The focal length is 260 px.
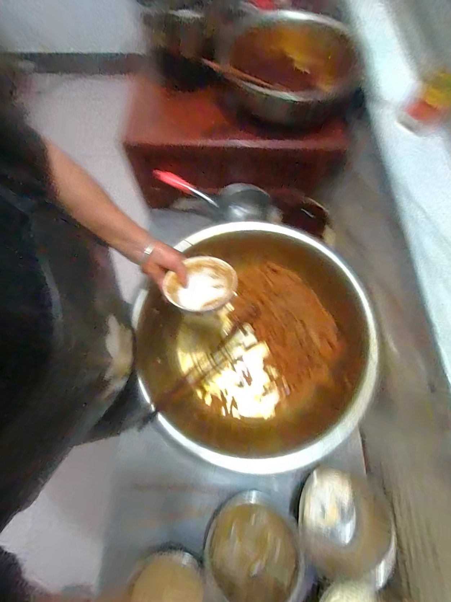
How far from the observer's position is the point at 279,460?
1.606 ft

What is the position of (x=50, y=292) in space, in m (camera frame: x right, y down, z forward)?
(-0.141, -0.007, 0.206)

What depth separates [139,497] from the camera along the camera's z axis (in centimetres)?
60.2

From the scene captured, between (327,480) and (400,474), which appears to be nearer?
(400,474)

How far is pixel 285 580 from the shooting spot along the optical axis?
508 mm

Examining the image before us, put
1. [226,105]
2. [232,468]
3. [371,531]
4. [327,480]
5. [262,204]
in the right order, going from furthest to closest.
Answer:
[262,204]
[226,105]
[327,480]
[371,531]
[232,468]

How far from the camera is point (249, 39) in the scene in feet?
2.54

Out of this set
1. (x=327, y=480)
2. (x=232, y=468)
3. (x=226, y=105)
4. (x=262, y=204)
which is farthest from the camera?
(x=262, y=204)

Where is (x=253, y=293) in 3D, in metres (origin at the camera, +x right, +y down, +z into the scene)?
(0.082, -0.021, 0.749)

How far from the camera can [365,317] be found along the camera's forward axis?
2.112ft

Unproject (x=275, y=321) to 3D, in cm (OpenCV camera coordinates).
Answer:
(14.0, 5.8, 71.9)

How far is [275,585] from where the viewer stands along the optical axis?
502 mm

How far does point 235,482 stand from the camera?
633mm

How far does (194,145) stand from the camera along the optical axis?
0.76 m

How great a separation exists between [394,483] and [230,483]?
0.36m

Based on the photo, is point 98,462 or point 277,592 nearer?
point 277,592

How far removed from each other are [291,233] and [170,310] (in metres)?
0.37

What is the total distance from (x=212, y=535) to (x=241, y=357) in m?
0.40

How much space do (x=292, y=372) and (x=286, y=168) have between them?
0.59 m

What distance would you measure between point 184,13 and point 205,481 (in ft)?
3.46

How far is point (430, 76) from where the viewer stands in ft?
1.66

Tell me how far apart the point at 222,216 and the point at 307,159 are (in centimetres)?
32.2

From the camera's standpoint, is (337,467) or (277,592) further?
(337,467)
